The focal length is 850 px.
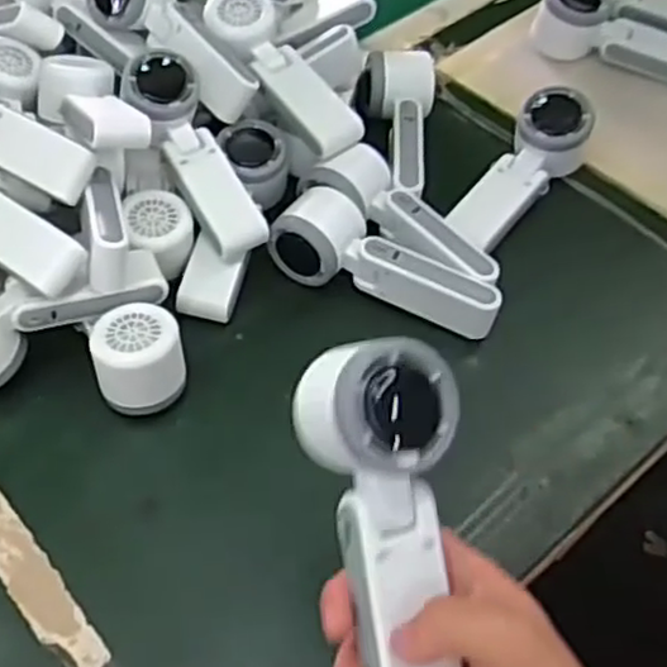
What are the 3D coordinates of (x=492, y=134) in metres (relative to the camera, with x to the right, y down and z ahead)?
(0.139, -0.176, 0.755)

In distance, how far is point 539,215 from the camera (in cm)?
77.4

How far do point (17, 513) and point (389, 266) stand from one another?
0.970 feet

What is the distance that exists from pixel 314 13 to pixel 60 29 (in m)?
0.220

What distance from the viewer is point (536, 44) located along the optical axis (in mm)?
806

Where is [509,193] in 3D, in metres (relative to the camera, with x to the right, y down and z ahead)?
(0.135, -0.110, 0.671)

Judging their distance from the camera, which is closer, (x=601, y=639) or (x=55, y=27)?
(x=55, y=27)

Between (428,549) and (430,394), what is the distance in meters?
0.069

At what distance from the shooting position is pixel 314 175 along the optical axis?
0.645m

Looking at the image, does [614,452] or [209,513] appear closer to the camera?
[209,513]

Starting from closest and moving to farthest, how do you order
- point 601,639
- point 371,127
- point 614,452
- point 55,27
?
1. point 614,452
2. point 55,27
3. point 371,127
4. point 601,639

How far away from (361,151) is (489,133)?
0.160 m

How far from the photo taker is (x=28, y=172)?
0.556m

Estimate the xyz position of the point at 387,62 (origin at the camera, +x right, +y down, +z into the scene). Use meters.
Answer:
(0.045, -0.229, 0.711)

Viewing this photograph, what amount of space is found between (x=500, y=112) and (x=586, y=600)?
0.798 meters

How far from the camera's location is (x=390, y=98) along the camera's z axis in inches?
27.96

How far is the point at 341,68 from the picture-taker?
2.280ft

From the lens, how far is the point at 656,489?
4.131 feet

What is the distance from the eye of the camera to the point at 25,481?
0.533 m

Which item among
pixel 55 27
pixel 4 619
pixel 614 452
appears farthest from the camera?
pixel 55 27

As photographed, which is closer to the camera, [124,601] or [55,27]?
[124,601]

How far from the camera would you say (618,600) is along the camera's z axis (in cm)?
125.5

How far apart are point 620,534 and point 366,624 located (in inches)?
38.16
